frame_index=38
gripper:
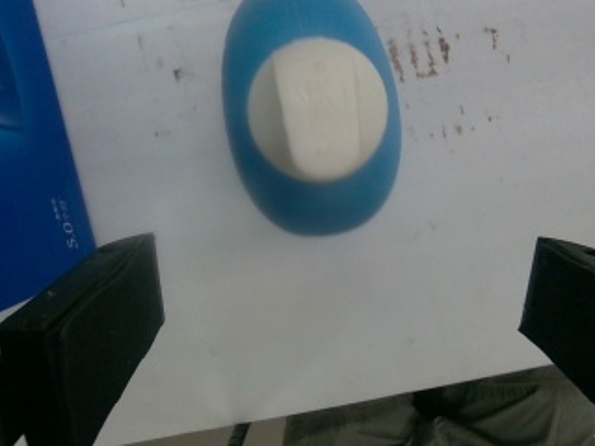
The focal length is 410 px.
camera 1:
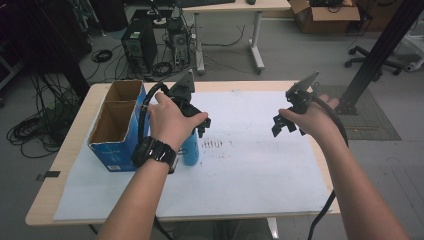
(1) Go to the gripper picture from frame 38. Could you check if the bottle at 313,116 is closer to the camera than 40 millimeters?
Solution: no
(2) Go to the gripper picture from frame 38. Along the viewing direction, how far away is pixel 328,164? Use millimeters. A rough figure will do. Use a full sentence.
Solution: Pixel 328,164 sits 87 millimeters from the camera.
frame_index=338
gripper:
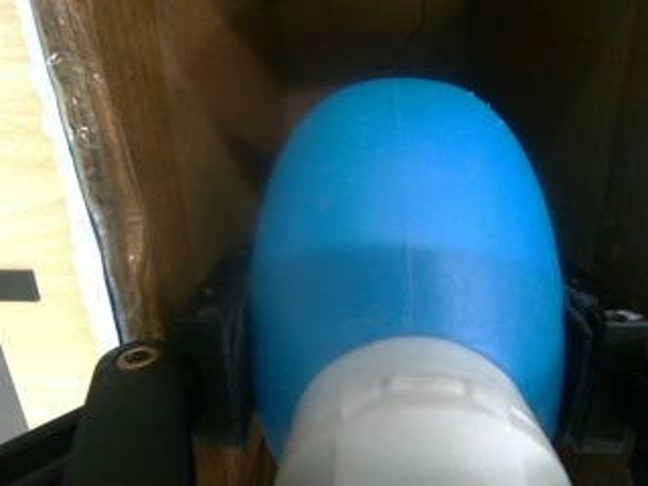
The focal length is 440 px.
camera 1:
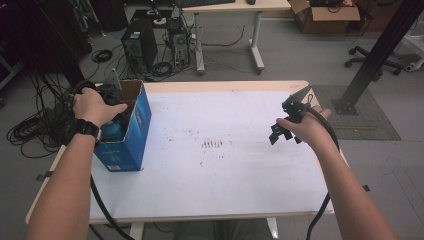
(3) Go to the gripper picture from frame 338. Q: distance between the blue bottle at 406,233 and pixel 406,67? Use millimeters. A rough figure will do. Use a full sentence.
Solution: The estimated distance from pixel 406,67 to the blue bottle at 406,233 is 169 millimeters.
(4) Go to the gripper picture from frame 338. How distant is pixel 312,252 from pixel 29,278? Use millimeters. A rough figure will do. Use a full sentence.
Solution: As the crow flies, pixel 29,278 to pixel 312,252 is 279 millimeters.
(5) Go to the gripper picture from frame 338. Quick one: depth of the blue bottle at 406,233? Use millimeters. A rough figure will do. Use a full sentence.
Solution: The camera sees the blue bottle at 406,233 at a depth of 72 millimeters.
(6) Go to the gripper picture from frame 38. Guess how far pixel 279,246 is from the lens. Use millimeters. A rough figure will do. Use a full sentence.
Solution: Pixel 279,246 lies at roughly 288 millimeters from the camera.
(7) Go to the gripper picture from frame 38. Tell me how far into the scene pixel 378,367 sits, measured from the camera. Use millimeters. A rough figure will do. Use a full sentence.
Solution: From where the picture was taken, pixel 378,367 is about 299 millimeters away.
